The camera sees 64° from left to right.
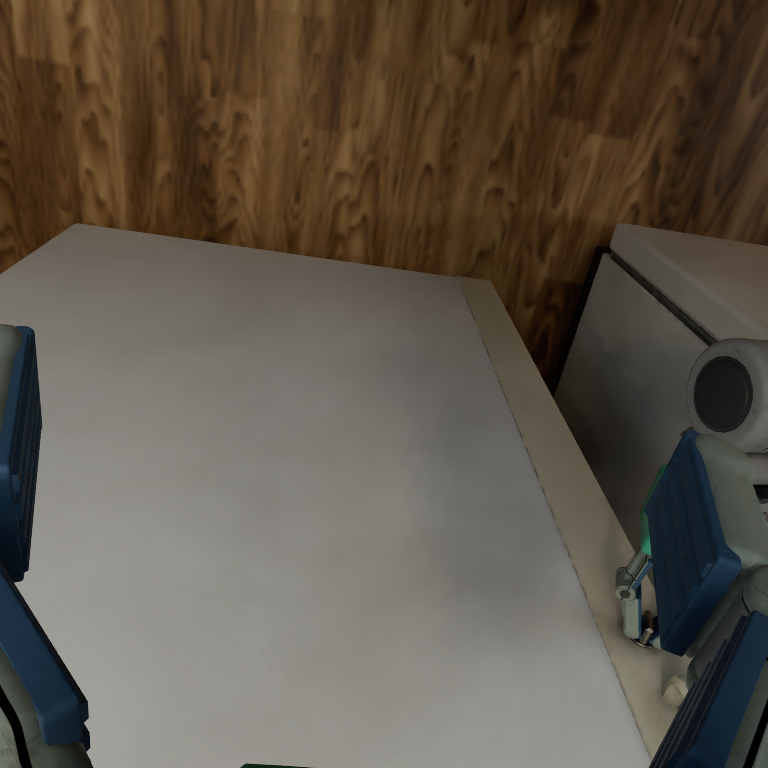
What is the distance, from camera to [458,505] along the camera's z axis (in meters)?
0.62

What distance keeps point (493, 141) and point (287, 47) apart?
1.363ft

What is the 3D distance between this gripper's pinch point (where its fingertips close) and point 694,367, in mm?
356

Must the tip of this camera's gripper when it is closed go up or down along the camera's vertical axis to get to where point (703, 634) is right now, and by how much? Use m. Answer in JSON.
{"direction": "down", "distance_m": 0.032}

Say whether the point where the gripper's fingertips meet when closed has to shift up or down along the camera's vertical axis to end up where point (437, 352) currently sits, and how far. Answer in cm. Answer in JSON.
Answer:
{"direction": "up", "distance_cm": 5.6}

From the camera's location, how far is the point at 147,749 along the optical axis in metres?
0.37

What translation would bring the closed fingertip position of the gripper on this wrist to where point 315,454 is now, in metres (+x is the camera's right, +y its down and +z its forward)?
(-0.070, 0.066, 0.528)

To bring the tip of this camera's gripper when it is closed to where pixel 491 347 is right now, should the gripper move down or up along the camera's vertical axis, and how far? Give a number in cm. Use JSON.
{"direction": "up", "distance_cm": 6.6}

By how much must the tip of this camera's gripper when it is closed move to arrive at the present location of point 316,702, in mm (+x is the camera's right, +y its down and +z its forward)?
(-43, 205, 289)

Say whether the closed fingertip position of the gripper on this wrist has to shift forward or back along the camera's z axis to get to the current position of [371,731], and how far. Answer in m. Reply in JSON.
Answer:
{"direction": "forward", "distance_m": 0.278}

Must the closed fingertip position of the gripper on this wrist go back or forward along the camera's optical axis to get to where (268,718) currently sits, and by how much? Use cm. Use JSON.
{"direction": "forward", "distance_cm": 27.5}

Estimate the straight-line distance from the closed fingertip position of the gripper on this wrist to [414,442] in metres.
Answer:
0.58

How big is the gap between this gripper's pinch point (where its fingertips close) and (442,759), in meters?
0.36

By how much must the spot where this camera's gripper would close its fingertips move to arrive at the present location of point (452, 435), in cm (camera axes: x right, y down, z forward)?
(8.3, 5.2, 60.4)

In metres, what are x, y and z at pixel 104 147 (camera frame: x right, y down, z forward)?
(-0.530, -0.449, 1.175)

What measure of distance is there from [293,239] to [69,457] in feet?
2.58

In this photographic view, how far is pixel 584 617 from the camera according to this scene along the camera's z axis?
0.52 m

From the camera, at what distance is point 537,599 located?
0.53m

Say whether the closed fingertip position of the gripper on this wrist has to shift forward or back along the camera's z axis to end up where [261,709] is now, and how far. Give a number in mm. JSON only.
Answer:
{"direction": "forward", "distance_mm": 279}

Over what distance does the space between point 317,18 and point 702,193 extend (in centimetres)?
82.4
